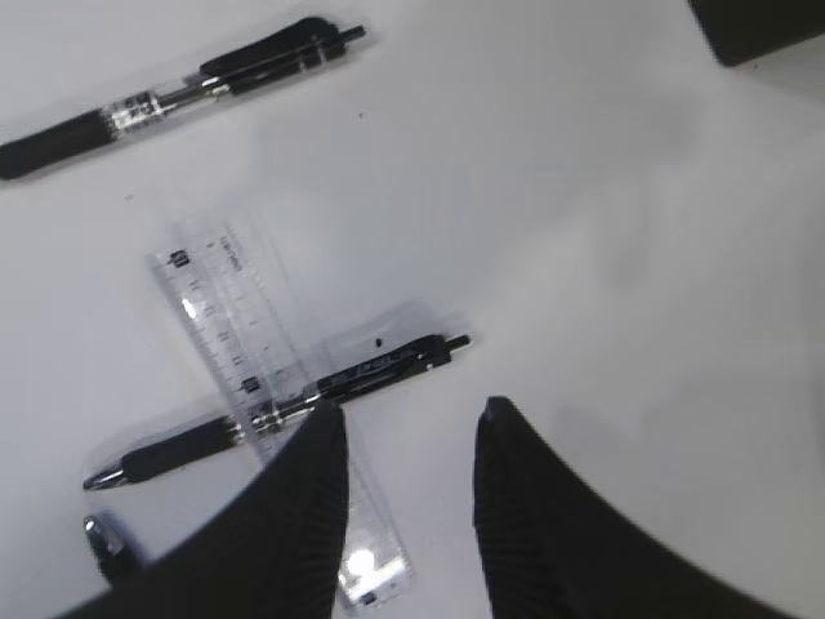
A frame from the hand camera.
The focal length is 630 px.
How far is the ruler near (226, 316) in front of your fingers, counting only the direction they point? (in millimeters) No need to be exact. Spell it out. ninety-three millimetres
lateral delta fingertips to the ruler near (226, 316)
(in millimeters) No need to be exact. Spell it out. left sixty millimetres
